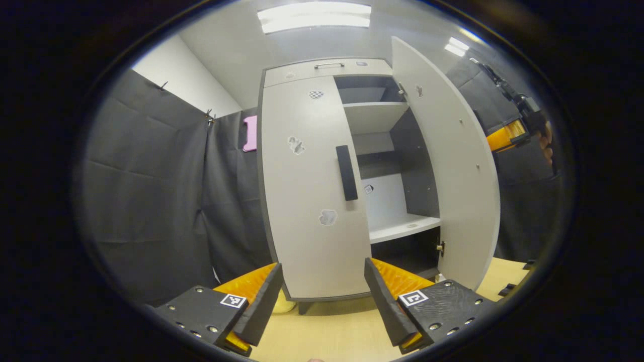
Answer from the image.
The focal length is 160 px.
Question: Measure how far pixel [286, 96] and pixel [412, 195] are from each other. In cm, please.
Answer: 65.2 centimeters

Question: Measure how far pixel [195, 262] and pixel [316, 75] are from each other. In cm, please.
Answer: 126.8 centimeters

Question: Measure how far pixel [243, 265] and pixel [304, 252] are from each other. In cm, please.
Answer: 82.0 centimeters

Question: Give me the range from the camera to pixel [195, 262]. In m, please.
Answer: 0.643 meters

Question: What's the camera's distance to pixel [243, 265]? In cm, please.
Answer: 88.3 centimeters

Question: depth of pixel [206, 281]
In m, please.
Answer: 0.641 meters

